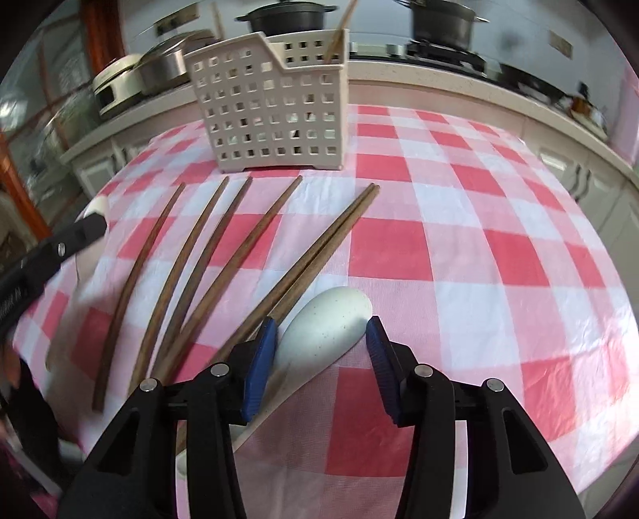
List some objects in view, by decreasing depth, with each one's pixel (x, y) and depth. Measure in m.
1. brown wooden chopstick: [348, 218], 0.185 m
2. white plastic basket: [263, 101], 0.184 m
3. brown wooden chopstick: [167, 367], 0.117 m

